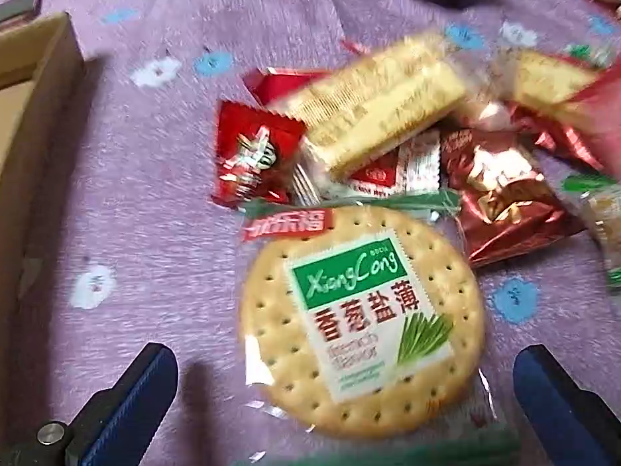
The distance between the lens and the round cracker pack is 11.6 cm.
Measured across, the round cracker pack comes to 7.5 cm.
